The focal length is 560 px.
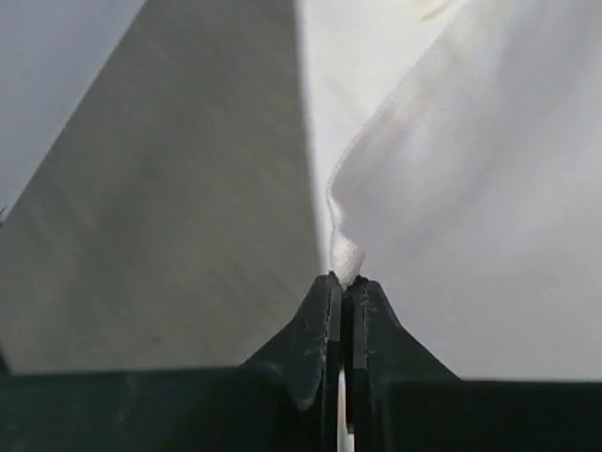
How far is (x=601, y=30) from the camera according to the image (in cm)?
24.1

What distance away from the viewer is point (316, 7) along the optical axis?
1.122ft

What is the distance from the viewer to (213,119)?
37.8 cm

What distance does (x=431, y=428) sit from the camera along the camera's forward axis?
0.03m

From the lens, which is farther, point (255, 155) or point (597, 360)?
point (255, 155)

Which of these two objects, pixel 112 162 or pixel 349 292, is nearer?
pixel 349 292

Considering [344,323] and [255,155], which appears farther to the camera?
[255,155]

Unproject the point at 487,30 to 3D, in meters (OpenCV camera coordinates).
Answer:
(0.092, -0.096, 0.264)

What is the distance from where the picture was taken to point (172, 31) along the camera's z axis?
1.365ft

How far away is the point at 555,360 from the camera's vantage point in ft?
0.76

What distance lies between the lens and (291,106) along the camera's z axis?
1.122 ft

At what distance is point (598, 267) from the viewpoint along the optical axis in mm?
227

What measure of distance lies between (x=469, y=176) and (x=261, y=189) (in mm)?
135

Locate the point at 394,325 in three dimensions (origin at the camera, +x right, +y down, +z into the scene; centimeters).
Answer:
(1.8, 1.9, 10.5)

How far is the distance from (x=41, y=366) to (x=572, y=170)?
0.40 meters

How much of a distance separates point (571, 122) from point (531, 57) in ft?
0.12

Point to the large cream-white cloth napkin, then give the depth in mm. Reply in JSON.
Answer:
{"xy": [558, 200], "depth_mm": 240}
